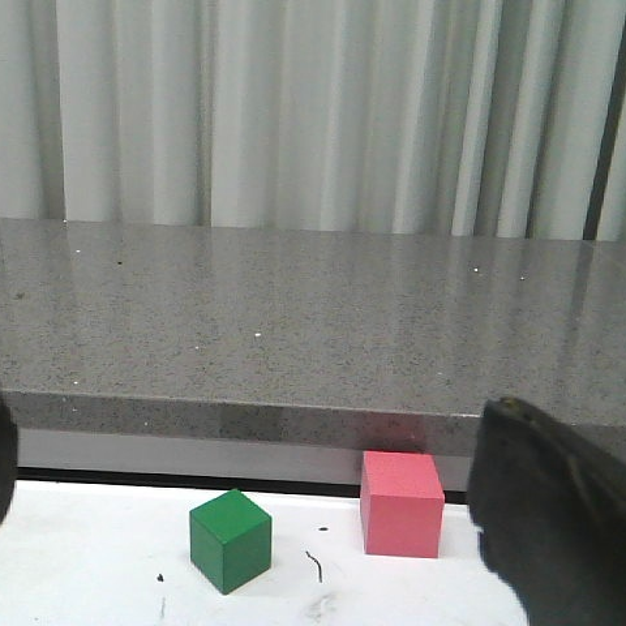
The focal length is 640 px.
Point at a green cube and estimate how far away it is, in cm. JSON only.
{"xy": [230, 528], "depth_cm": 49.3}
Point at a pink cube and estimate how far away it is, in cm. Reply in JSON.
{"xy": [402, 494], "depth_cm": 51.7}
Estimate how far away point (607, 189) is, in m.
1.117
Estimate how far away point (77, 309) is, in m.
0.786
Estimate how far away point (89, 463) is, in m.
0.619
